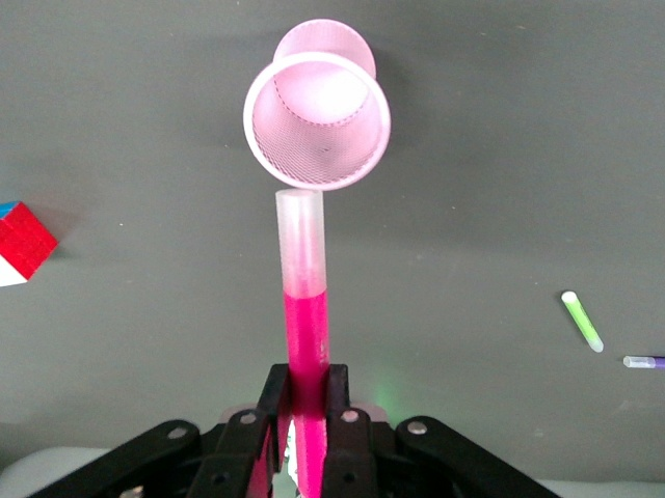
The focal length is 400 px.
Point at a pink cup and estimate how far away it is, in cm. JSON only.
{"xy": [317, 113], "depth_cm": 33.8}
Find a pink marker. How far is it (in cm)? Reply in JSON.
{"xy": [298, 206], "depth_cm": 12.9}
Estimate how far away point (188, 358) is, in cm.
59.3
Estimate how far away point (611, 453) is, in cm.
77.9
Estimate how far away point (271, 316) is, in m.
0.525
